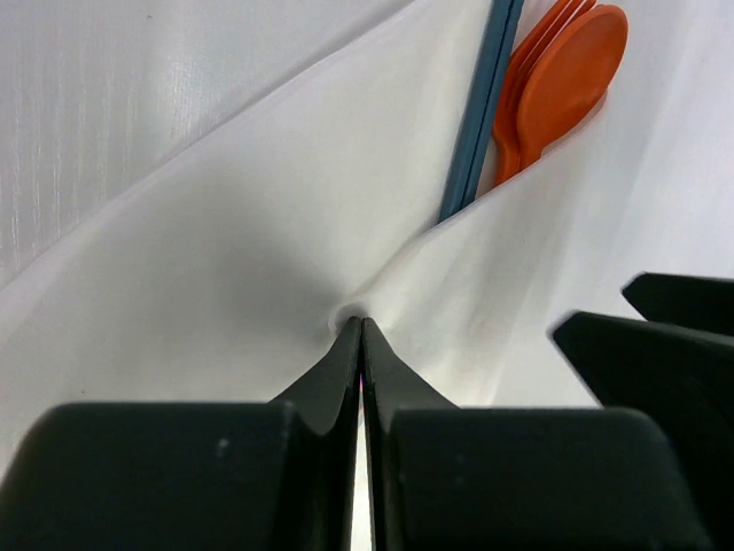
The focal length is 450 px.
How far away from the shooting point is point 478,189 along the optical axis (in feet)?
0.52

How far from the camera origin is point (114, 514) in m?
0.03

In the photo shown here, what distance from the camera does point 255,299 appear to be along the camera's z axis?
13.3cm

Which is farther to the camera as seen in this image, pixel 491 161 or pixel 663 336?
pixel 491 161

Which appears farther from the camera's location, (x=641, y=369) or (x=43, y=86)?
(x=641, y=369)

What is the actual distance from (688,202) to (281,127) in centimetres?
24.8

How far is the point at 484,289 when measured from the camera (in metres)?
0.18

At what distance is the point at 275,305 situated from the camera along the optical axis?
137 millimetres

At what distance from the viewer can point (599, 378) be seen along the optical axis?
132 millimetres

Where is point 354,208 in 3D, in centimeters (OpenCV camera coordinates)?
(-0.4, -2.1, 13.7)

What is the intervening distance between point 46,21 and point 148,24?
0.73 inches

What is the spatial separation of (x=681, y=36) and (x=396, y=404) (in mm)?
219

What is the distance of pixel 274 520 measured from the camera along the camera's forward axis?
0.03 m

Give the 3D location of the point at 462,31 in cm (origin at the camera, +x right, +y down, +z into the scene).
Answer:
(2.9, -7.5, 13.5)

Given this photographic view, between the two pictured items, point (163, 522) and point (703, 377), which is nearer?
point (163, 522)

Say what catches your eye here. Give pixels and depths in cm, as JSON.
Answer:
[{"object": "utensils", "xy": [563, 79], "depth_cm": 14.8}, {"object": "paper napkin", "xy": [228, 229], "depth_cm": 12.1}]

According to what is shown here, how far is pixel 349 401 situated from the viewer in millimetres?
86

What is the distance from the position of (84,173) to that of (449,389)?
0.499ft
